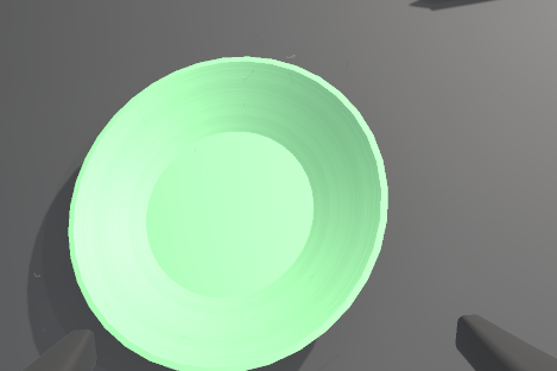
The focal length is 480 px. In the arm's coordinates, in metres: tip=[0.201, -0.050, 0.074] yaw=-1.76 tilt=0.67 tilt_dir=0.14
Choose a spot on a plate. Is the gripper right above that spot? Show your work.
Plate: at (228, 215)
Spot straight below the gripper: (314, 350)
Error right in the image: about -0.040 m
Error up in the image: about 0.071 m
Image right, in the arm's axes = (cos(yaw), sin(yaw)) = (cos(-1.76), sin(-1.76)) = (-0.188, -0.982)
Image up, in the arm's axes = (-sin(yaw), cos(yaw)) = (0.982, -0.188)
Move = error right * image right + error up * image up = -0.040 * (-0.188, -0.982) + 0.071 * (0.982, -0.188) = (0.077, 0.026) m
Goal = tip + move = (0.201, -0.050) + (0.077, 0.026) = (0.278, -0.024) m
Length of the move = sqrt(0.077^2 + 0.026^2) = 0.081 m
Lined up (within 0.02 m)? 0.081 >= 0.02, so no
